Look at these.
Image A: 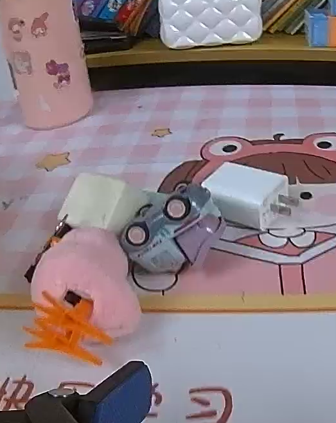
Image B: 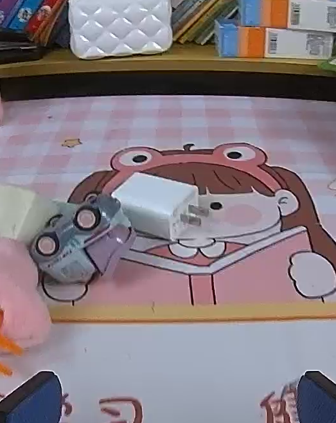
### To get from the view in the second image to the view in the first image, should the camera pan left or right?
left

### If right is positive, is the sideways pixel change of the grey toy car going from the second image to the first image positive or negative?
positive

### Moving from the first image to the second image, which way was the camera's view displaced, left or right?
right

